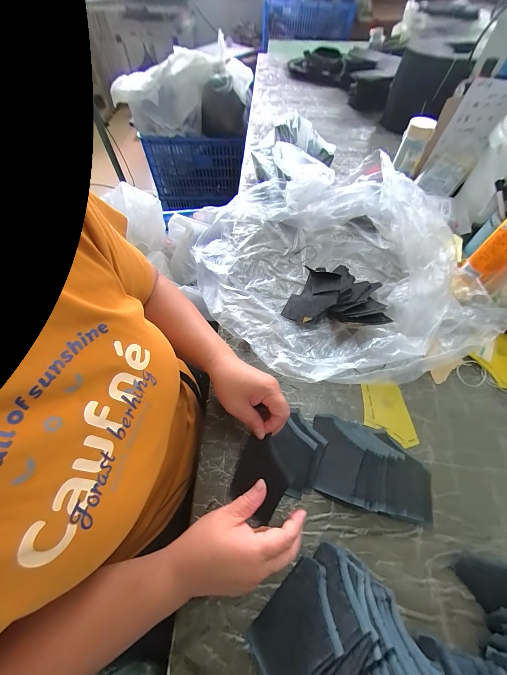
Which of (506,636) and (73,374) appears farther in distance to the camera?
(506,636)

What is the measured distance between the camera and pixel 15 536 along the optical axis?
0.565ft

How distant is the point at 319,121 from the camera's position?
91.3 cm

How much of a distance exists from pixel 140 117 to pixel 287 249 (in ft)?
3.626

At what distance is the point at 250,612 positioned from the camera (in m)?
0.294

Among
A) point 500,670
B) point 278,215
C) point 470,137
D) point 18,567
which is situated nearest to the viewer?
point 18,567

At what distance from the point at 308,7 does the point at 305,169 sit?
180.5 centimetres

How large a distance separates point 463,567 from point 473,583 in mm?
16

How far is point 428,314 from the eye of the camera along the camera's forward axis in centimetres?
42.3

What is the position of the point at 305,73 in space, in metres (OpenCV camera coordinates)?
(0.216, -1.103, 1.087)

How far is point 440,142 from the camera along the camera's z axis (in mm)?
639

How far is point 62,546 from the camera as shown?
0.192 metres

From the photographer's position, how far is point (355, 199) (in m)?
0.500

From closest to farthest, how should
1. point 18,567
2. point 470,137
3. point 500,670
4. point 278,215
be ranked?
point 18,567 < point 500,670 < point 278,215 < point 470,137

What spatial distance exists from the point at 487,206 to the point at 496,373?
35.5 centimetres

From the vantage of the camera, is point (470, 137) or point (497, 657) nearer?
point (497, 657)

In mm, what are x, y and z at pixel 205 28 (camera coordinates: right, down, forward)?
(-348, -2245, 1890)

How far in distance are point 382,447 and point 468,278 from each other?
348mm

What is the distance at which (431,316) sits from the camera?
41.9cm

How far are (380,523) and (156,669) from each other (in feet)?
1.127

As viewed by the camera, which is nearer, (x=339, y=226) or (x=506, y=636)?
(x=506, y=636)

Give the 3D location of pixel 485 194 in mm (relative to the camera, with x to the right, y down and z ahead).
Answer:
(488, -301, 548)

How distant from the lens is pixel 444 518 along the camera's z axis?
0.346 m
